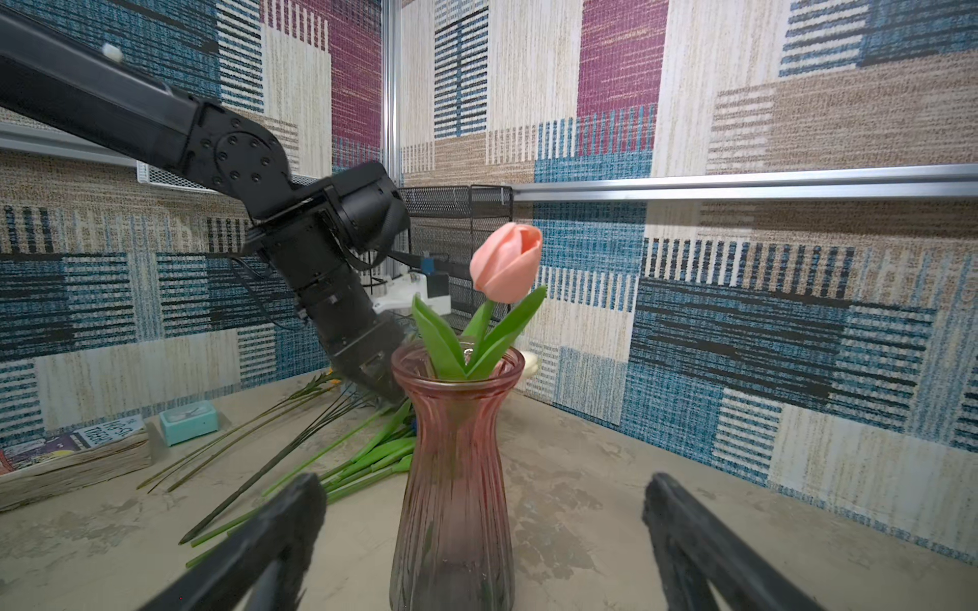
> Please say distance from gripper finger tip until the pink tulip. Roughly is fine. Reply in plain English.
Close to 11 cm.
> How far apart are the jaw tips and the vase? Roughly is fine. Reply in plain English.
Looks like 20 cm.
